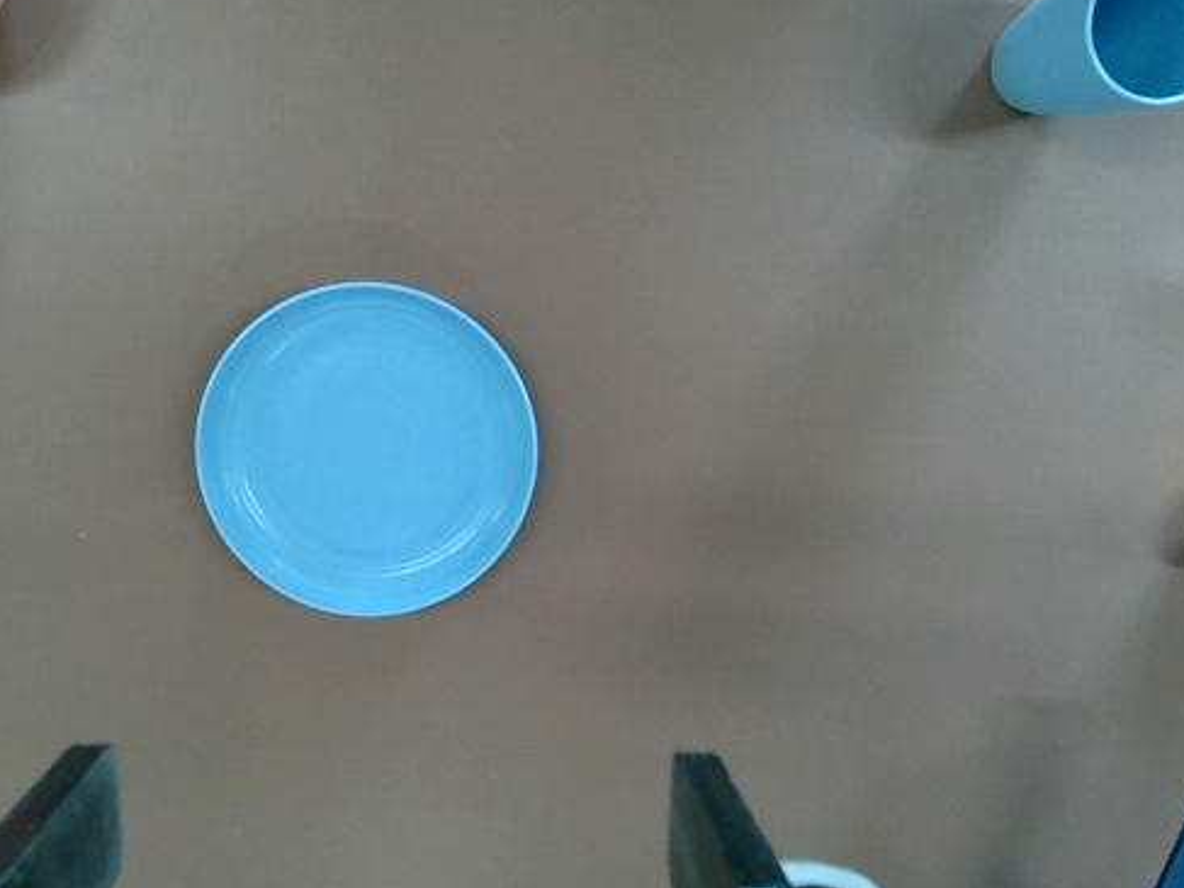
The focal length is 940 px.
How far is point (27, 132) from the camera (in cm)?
53.8
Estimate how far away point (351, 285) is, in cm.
54.0
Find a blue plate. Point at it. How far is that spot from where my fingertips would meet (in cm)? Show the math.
Where the fingertips would meet: at (403, 774), depth ≈ 16.4 cm
Blue plate: at (365, 434), depth ≈ 56.8 cm
Forward = object depth - fingertip depth = 56.8 - 16.4 = 40.4 cm
Right of the fingertips ≈ -4.9 cm
Down from the fingertips ≈ -5.8 cm
Straight-line distance = √(forward² + right² + down²) = √(40.4² + (-4.9)² + (-5.8)²) = 41.1 cm
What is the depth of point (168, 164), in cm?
54.2
